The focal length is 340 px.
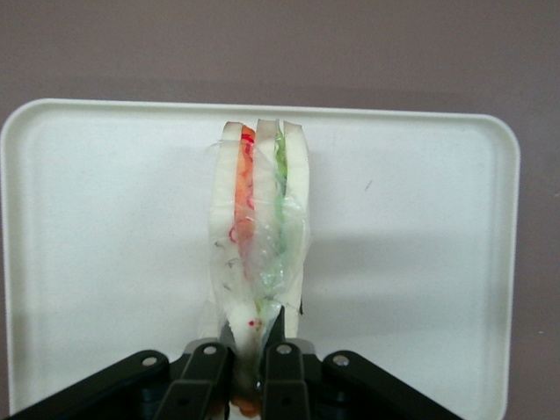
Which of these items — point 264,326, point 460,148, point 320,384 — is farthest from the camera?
point 460,148

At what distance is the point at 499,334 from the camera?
277 mm

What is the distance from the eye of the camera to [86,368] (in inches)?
9.90

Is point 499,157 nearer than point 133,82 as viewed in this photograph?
No

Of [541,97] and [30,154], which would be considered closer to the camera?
[30,154]

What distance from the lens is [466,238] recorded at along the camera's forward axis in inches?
10.80

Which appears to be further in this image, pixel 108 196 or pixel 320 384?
pixel 108 196

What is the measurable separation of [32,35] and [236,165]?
205mm

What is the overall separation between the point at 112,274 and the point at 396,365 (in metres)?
0.234

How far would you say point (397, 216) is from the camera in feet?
0.881

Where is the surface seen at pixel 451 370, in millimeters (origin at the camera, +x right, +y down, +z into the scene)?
(143, 133, 278)

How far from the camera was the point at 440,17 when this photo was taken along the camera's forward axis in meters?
0.266

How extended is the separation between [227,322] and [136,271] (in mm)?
145

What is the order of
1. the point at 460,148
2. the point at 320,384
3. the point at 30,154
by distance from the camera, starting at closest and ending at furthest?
the point at 320,384 < the point at 30,154 < the point at 460,148

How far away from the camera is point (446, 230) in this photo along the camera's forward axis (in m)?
0.273

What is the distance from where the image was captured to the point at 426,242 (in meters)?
0.272

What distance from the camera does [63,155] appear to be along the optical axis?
9.60 inches

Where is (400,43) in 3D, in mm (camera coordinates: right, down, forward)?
(93, -129, 264)

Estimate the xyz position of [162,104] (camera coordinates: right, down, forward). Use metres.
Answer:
(-0.084, -0.075, 0.244)

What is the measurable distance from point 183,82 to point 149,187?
8.1 cm

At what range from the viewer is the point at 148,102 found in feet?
0.798

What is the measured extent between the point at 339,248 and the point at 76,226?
19.6 centimetres

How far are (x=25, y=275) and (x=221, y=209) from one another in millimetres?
191
